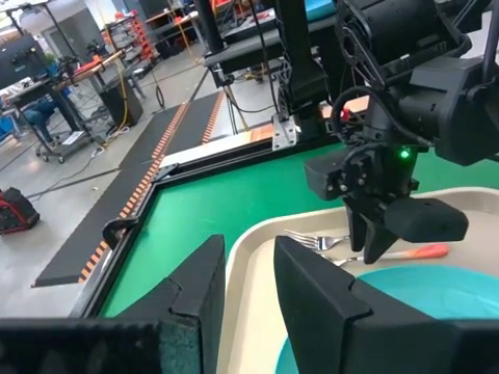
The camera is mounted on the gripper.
1. is the robot hand on the right or left of the plate @ (451, 292) in this shot?
Options: right | left
left
2. Seen in the photo, is the fork @ (319, 243) positioned left or right of the plate @ (451, 292)?
Options: right | left
left
3. Seen from the camera, does the plate @ (451, 292) appear closer or farther than the fork @ (319, 243)?
Options: farther | closer
closer
